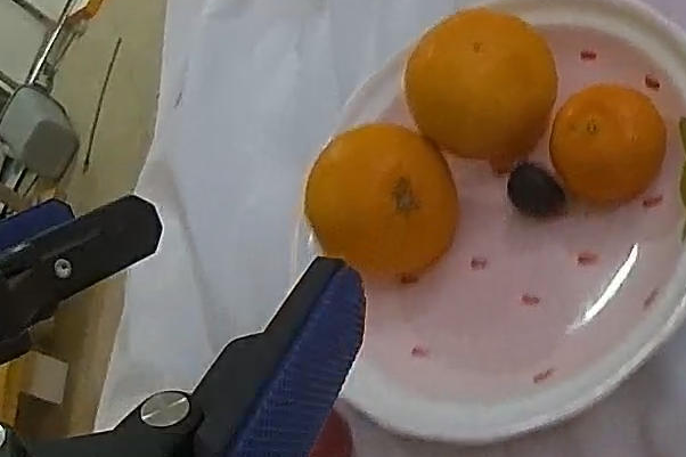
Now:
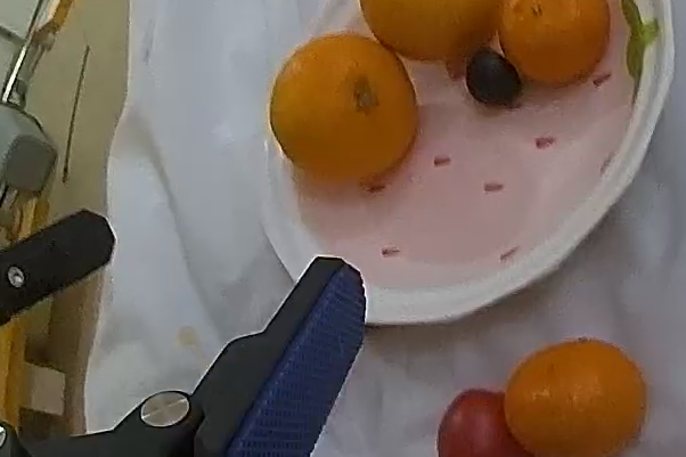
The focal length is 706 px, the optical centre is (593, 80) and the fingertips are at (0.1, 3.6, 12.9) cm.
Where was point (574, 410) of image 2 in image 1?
out of view
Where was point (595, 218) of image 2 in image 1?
[637, 358]
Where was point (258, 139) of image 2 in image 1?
[289, 221]
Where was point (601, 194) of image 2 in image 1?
[644, 333]
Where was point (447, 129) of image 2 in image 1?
[486, 228]
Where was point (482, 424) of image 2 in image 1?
out of view
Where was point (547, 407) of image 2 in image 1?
out of view
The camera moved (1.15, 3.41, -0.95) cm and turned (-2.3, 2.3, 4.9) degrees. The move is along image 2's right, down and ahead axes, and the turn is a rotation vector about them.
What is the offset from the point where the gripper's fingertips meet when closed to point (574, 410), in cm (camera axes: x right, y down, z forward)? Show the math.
Same point in image 1: out of view, so can't triangulate
Estimated depth ≈ 19.0 cm
Right of the camera ≈ -0.6 cm
Down from the camera ≈ 9.7 cm
From the fingertips = (right, down, depth) - fingertips = (-0.6, 9.7, 19.0) - (0.1, 3.6, 12.9) = (-0.7, 6.1, 6.1) cm
Would closing now pinch that exact spot? no
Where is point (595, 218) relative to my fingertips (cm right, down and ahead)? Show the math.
Same point in image 1: (637, 358)
Lens distortion: too large to triangulate
Estimated depth ≈ 21.9 cm
Right of the camera = (x - centre x) × depth / focal length = (595 - 593) × 21.9 / 706 = 0.1 cm
Down from the camera = (y - centre y) × depth / focal length = (218 - 80) × 21.9 / 706 = 4.3 cm
From the fingertips = (right, down, depth) - fingertips = (0.1, 4.3, 21.9) - (0.1, 3.6, 12.9) = (0.0, 0.7, 9.0) cm
Would closing now pinch that exact spot? no
